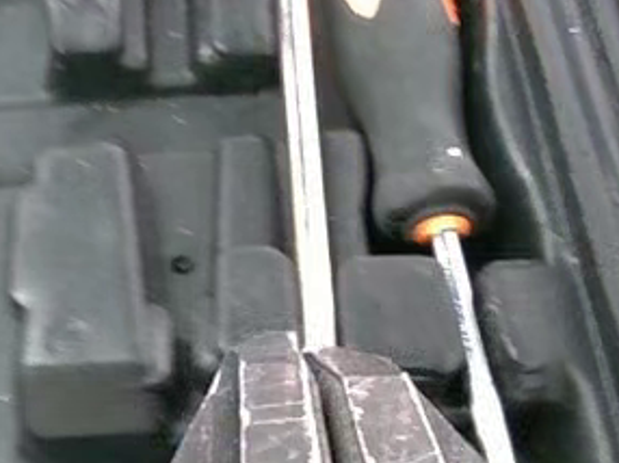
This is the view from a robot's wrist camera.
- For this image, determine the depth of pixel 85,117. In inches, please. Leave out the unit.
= 6.4
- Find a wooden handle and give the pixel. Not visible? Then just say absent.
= absent
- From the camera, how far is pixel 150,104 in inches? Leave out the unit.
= 6.5
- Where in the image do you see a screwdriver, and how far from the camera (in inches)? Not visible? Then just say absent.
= 397,20, 6.2 inches
